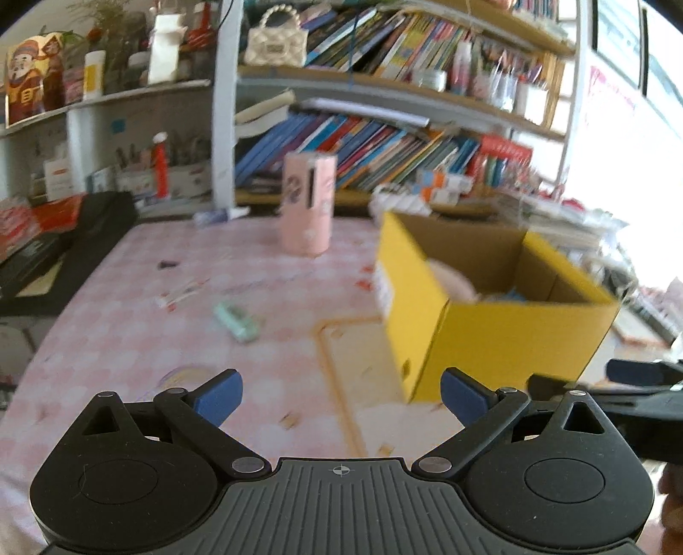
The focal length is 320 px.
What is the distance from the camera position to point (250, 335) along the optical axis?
1.096 feet

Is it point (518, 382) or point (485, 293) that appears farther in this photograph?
point (485, 293)

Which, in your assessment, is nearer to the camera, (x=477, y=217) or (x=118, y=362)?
(x=118, y=362)

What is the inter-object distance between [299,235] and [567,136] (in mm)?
858

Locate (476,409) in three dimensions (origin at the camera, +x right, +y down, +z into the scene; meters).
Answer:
(0.048, 0.041, 0.102)

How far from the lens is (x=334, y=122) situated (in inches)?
26.32

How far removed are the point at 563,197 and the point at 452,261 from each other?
27.88 inches

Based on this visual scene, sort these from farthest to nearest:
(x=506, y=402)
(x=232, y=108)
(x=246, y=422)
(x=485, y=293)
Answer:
(x=232, y=108)
(x=485, y=293)
(x=246, y=422)
(x=506, y=402)

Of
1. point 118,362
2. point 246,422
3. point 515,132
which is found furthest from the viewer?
point 515,132

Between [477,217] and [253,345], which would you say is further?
[477,217]

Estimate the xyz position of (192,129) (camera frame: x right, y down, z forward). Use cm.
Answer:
(-42.4, -46.6, 73.8)

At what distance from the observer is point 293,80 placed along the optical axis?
2.026 ft

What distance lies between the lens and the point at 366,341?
36.0cm

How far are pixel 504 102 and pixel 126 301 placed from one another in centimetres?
90.1

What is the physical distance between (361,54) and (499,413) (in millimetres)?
776

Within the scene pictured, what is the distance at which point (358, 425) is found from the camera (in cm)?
26.2

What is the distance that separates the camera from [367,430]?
0.259 metres

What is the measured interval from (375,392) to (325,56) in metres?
0.675

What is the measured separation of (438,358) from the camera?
0.252 m

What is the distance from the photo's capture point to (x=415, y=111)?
0.764m

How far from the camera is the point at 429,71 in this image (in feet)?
1.890

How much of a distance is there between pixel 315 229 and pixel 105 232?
404 millimetres

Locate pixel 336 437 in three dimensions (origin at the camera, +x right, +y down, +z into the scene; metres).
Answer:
(-0.006, 0.120, 0.250)
